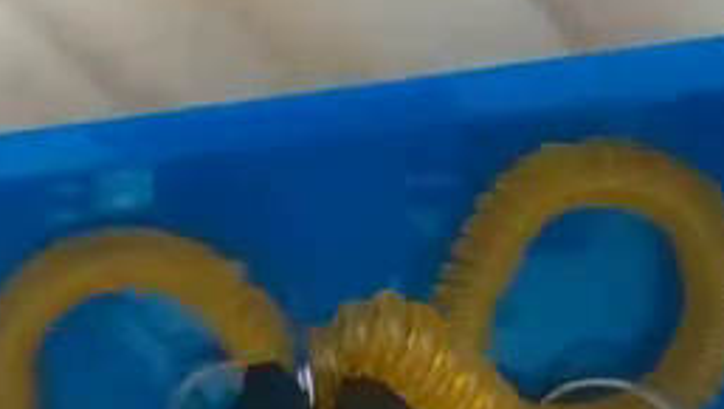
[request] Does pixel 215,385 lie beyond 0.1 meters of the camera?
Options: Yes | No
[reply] Yes
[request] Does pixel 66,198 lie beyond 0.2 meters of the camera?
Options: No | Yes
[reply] No
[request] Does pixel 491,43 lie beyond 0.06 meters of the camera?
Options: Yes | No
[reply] Yes
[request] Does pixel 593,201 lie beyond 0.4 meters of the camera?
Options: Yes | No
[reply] No
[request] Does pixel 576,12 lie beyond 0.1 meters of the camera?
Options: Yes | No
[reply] Yes
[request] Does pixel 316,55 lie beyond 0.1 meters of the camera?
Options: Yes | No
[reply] Yes
